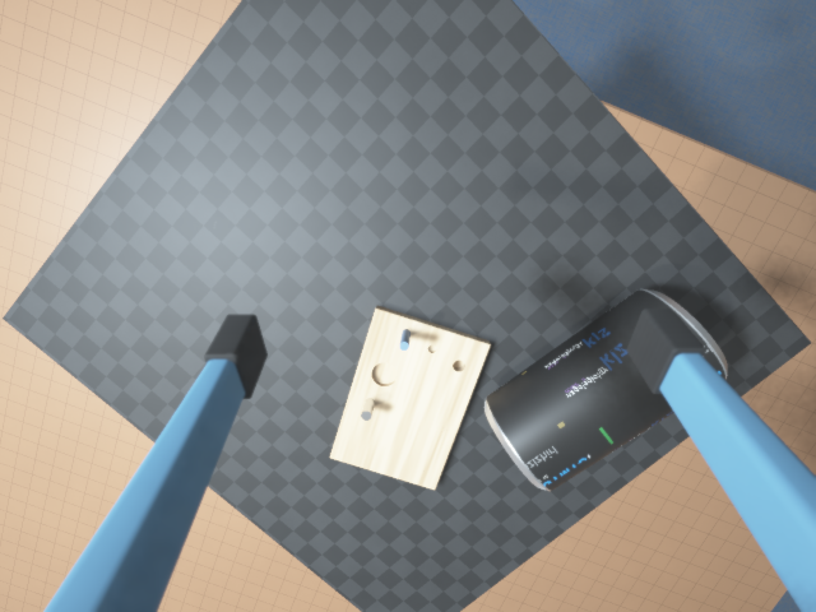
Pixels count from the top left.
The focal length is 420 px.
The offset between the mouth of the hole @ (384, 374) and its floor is 0.005 m.
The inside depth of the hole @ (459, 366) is 0.008 m.
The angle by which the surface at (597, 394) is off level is 27°.
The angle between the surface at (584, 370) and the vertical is 39°.
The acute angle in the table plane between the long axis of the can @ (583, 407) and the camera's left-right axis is 39°.
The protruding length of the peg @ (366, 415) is 0.019 m.
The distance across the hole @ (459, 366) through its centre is 0.008 m.
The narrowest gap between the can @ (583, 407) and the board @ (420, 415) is 0.011 m.
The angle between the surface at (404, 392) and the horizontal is 0°.
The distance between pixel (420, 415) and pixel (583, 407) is 0.109 m.
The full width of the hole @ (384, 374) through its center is 0.017 m.
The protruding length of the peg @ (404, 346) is 0.027 m.
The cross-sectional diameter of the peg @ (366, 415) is 0.007 m.
